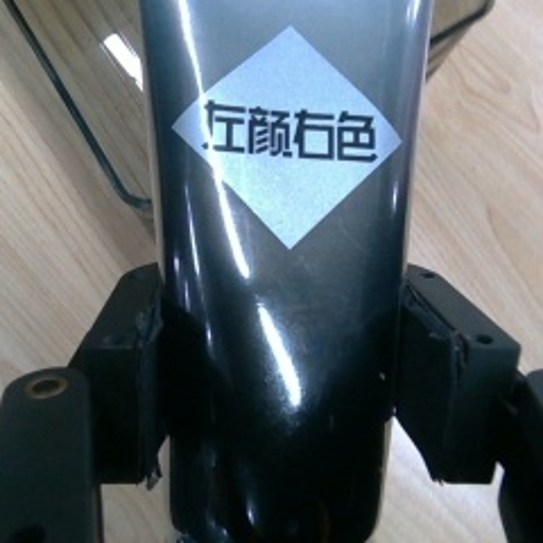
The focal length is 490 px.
Prompt: Does the silver diamond label located at column 292, row 139 measure less than 5.6 cm from side to side?
Response: Yes.

Prompt: Find the distance between the glossy dark tube located at column 283, row 80 and the silver diamond label located at column 292, row 139. [cm] Digits only.
Response: 0.9

Prompt: So how far away from us is the silver diamond label located at column 292, row 139 in this picture (cm)? Digits only.
Response: 7.3

